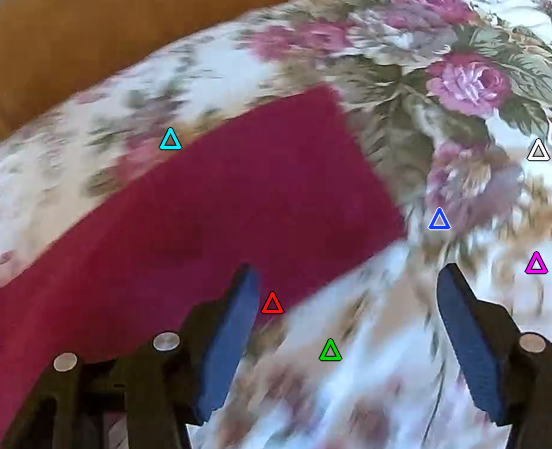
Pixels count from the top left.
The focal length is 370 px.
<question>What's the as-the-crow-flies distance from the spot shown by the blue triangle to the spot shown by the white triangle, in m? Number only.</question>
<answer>0.083</answer>
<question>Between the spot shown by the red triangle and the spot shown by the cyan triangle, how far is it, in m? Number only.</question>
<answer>0.134</answer>
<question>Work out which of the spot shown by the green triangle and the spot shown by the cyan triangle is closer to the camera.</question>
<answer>spot shown by the green triangle</answer>
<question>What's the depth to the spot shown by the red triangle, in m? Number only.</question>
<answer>0.177</answer>
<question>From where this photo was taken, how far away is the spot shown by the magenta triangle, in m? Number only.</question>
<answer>0.152</answer>
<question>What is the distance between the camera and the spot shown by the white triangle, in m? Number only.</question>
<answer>0.177</answer>
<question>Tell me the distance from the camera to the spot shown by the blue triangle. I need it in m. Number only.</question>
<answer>0.178</answer>
